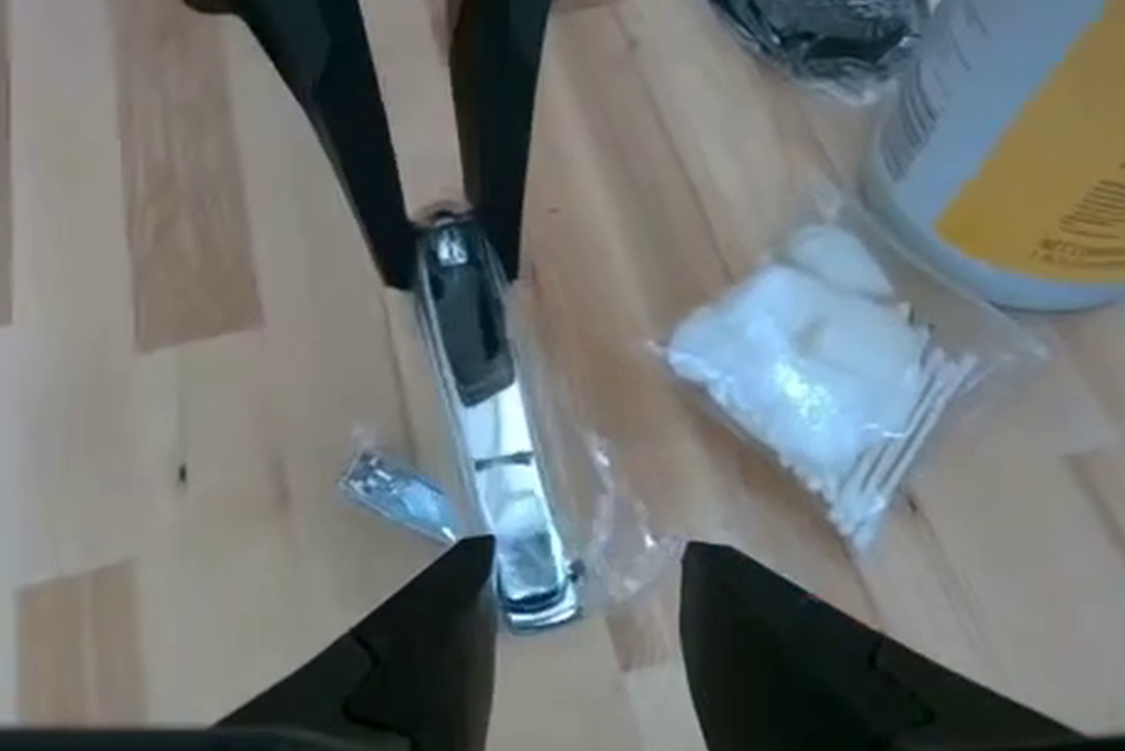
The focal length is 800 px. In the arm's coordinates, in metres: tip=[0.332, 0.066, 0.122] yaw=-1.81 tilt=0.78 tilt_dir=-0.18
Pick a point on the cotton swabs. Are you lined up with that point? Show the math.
Cotton swabs: pixel (823, 375)
Going straight down, the gripper lands at: (576, 682)
Gap right in the image ≈ 0.076 m
Gap up in the image ≈ 0.086 m
Image right, in the arm's axes = (cos(yaw), sin(yaw)) = (cos(-1.81), sin(-1.81)) = (-0.237, -0.972)
Image up, in the arm's axes = (-sin(yaw), cos(yaw)) = (0.972, -0.237)
Move = gap right × image right + gap up × image up = 0.076 × (-0.237, -0.972) + 0.086 × (0.972, -0.237) = (0.066, -0.094) m
New position = tip + move = (0.332, 0.066) + (0.066, -0.094) = (0.398, -0.028) m
Distance to move = √(0.066² + (-0.094)²) = 0.115 m
Lined up (within 0.02 m)? 0.115 ≥ 0.02, so no
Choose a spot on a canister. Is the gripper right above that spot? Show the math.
Canister: pixel (1104, 131)
Going straight down, the gripper lands at: (576, 682)
Gap right in the image ≈ 0.137 m
Gap up in the image ≈ 0.126 m
Image right, in the arm's axes = (cos(yaw), sin(yaw)) = (cos(-1.81), sin(-1.81)) = (-0.237, -0.972)
Image up, in the arm's axes = (-sin(yaw), cos(yaw)) = (0.972, -0.237)
Move = gap right × image right + gap up × image up = 0.137 × (-0.237, -0.972) + 0.126 × (0.972, -0.237) = (0.090, -0.163) m
New position = tip + move = (0.332, 0.066) + (0.090, -0.163) = (0.422, -0.097) m
Distance to move = √(0.090² + (-0.163)²) = 0.186 m
Lined up (within 0.02 m)? 0.186 ≥ 0.02, so no
